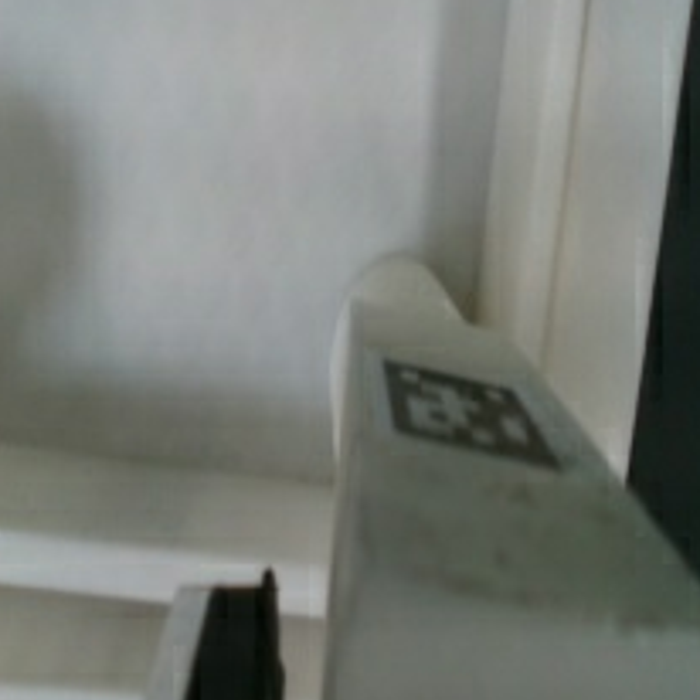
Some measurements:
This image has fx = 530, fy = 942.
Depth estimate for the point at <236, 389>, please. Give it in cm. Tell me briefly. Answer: About 13.2 centimeters.
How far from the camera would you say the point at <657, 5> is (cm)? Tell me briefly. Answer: About 9.9 centimeters from the camera.
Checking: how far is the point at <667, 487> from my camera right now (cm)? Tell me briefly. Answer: About 14.5 centimeters.
